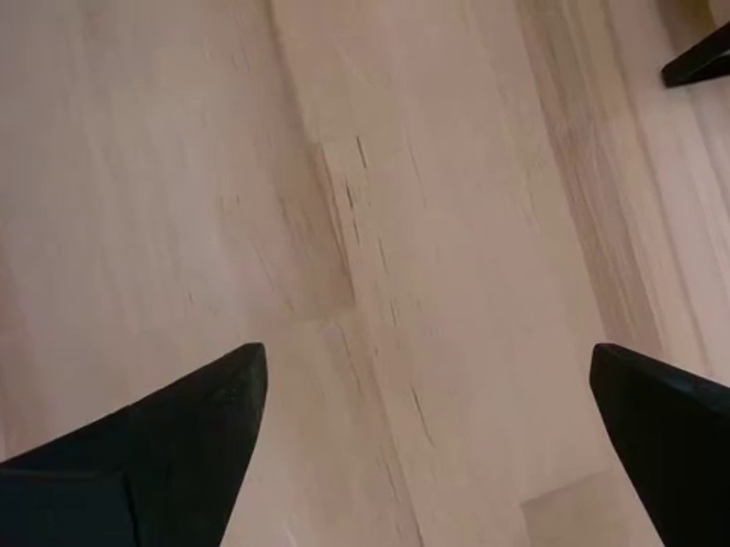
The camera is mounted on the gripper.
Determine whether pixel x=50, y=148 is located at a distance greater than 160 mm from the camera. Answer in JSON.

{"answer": true}

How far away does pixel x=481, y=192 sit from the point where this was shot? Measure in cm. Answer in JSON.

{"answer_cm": 22}

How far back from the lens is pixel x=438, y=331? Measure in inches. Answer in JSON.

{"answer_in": 8}

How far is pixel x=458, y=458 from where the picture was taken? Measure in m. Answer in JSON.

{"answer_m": 0.21}

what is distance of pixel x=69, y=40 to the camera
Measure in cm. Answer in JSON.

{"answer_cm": 20}

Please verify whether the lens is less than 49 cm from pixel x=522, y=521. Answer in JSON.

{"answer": true}

